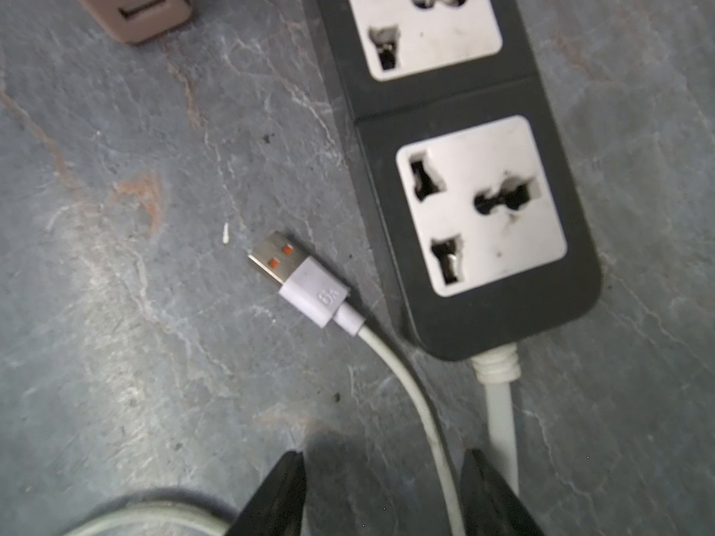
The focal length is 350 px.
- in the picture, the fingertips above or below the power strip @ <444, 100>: Below.
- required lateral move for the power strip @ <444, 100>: Right.
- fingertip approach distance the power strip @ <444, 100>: 1.1 in.
